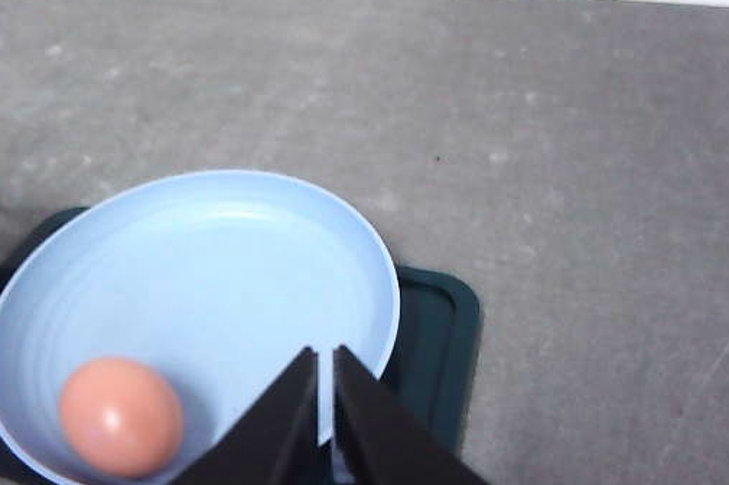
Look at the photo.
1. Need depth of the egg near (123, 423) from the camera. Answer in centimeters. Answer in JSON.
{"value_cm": 25.9}
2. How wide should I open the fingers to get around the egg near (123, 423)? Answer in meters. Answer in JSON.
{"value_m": 0.049}
